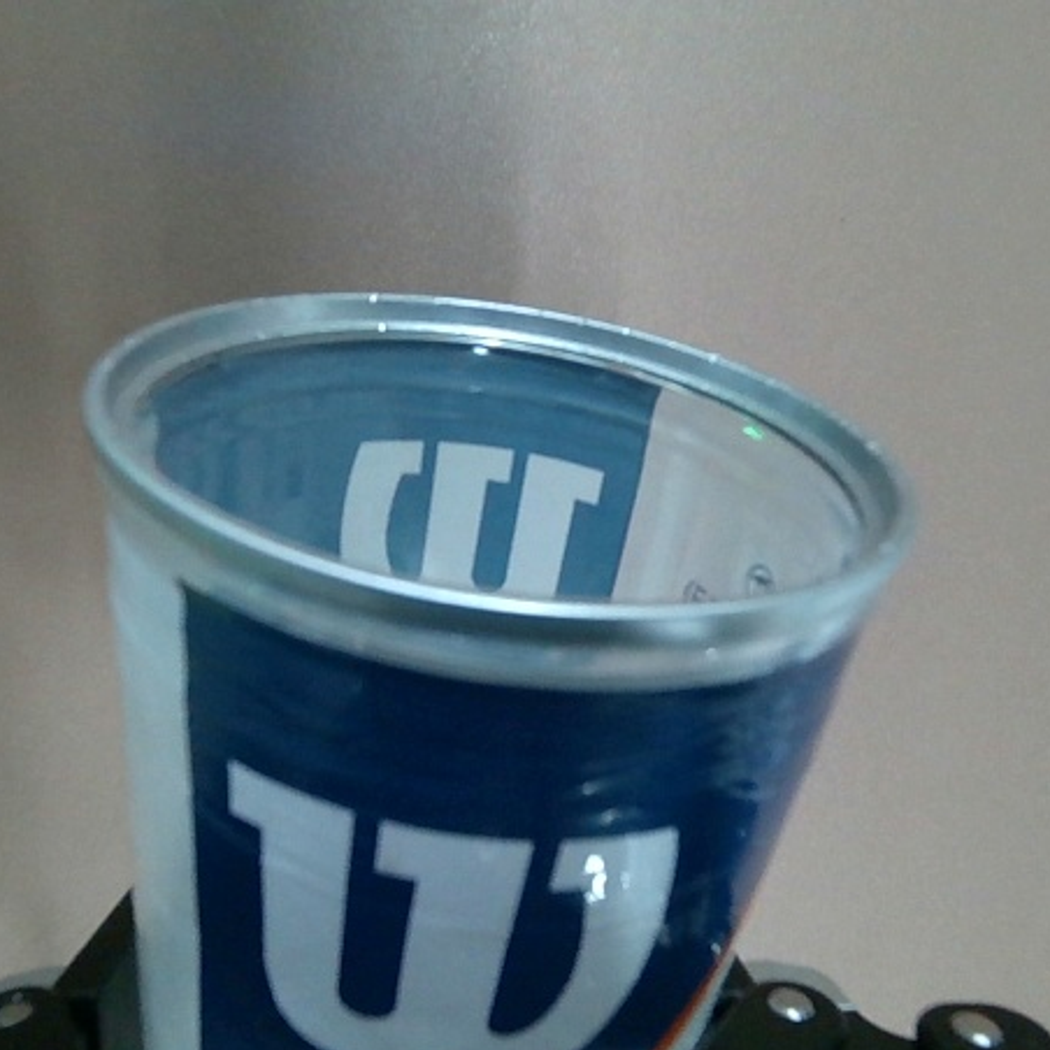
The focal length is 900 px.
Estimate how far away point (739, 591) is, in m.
0.16
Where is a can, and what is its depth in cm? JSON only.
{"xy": [363, 767], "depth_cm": 9.1}
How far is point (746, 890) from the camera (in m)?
0.14
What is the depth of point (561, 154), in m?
0.22
